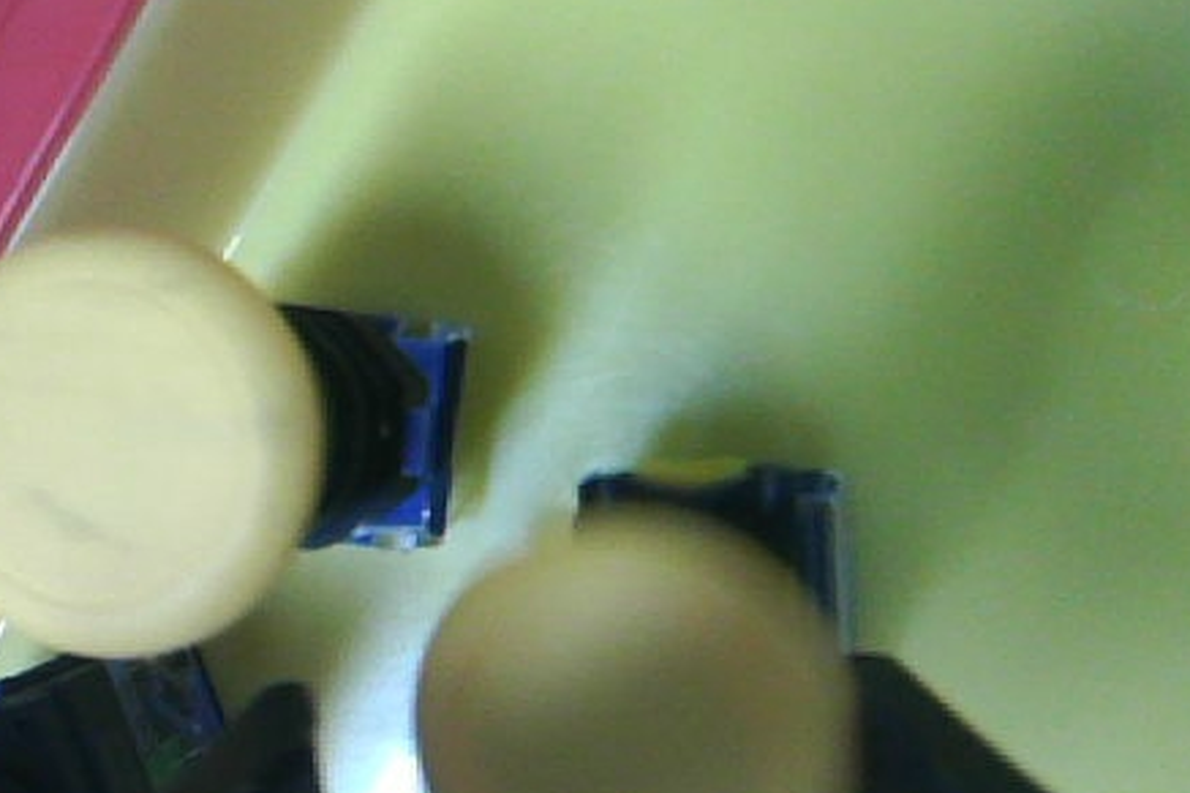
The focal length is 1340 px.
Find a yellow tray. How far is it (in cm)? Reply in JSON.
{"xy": [1066, 143], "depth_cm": 17.8}
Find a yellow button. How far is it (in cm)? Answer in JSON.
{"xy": [633, 734], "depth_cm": 10.9}
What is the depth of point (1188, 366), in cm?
17.7
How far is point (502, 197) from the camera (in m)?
0.191
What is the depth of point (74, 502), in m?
0.122
